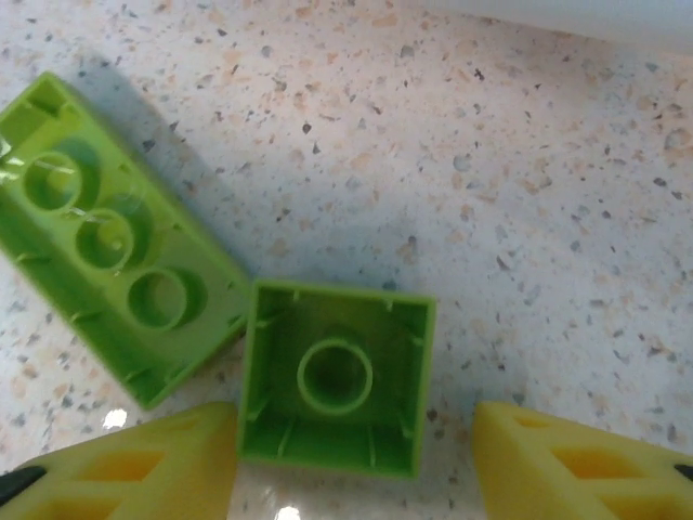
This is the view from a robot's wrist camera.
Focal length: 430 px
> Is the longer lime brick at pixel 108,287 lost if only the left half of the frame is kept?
No.
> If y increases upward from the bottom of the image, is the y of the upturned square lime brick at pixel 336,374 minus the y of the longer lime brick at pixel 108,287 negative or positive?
Negative.
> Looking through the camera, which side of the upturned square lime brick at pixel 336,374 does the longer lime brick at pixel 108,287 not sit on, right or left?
Right.
